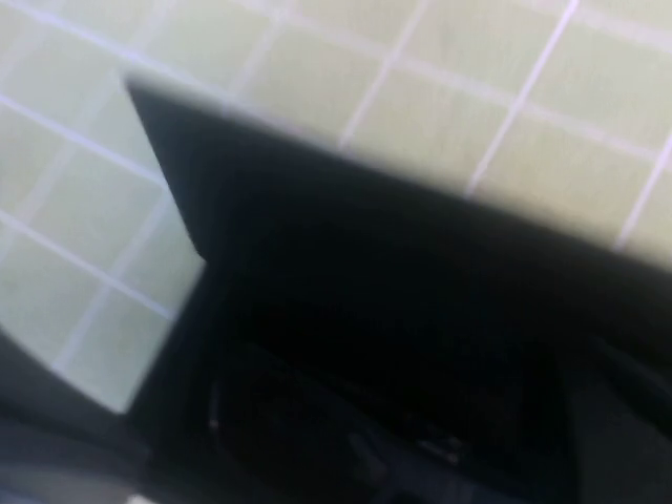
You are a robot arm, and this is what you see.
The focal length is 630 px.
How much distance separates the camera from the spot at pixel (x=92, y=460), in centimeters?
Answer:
Its depth is about 15.0 cm.
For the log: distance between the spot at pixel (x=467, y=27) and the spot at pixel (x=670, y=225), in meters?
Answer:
Around 0.095 m, point to point.
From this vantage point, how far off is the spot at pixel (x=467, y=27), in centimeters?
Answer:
Roughly 22.5 cm from the viewpoint.
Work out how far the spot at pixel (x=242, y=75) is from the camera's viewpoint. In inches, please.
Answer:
9.8 in.
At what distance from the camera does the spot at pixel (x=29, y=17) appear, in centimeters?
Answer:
Somewhere near 30.3 cm.
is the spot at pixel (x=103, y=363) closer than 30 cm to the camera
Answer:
Yes
